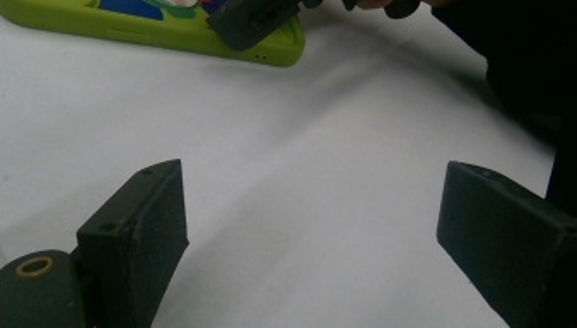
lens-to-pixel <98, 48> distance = 17.3 cm
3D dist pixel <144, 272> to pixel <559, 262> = 7.8 cm
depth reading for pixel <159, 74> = 17.9 cm
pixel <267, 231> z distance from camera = 15.3 cm
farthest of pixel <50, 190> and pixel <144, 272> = Pixel <50, 190>
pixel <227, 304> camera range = 13.0 cm
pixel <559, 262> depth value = 6.8 cm
